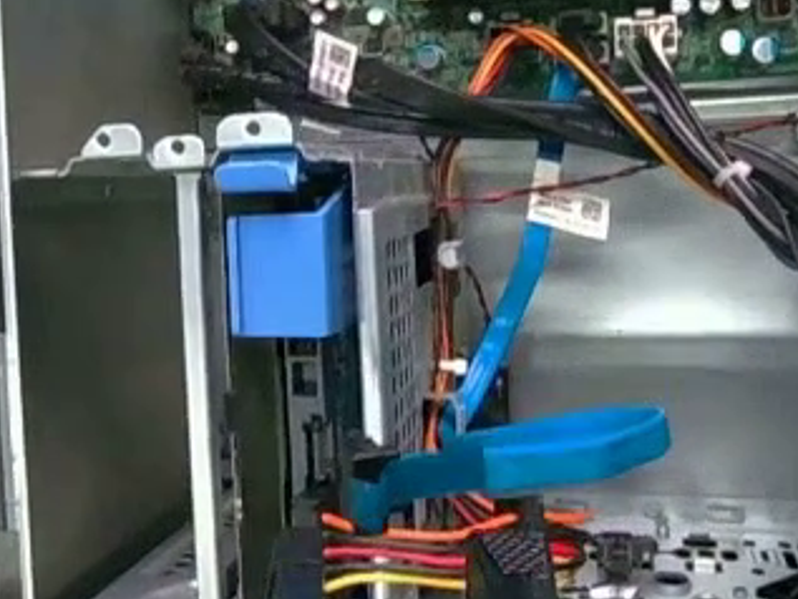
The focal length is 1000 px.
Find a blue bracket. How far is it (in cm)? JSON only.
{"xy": [585, 446], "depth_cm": 17.9}
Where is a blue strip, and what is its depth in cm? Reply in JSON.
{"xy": [497, 346], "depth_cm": 29.2}
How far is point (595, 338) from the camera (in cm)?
35.2
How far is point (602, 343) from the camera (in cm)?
35.2
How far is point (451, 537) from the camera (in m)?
0.212
